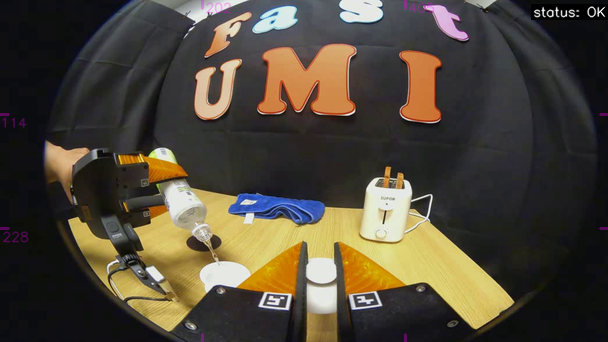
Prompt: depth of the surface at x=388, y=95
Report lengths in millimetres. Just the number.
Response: 506

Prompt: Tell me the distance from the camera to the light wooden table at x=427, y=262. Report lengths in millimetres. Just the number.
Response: 303

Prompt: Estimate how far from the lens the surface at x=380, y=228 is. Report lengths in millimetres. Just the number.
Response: 414

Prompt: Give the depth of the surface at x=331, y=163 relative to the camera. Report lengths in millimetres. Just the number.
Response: 643

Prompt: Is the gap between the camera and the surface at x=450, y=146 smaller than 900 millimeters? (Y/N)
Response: Y

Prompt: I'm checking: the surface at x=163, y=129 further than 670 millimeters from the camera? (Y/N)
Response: Y

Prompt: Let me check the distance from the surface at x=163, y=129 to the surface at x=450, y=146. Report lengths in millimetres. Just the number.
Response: 1397

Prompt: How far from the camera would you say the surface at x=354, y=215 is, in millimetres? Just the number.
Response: 627

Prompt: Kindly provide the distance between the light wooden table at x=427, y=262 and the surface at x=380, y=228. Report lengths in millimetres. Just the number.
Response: 157

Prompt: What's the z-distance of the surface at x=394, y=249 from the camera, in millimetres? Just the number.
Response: 386

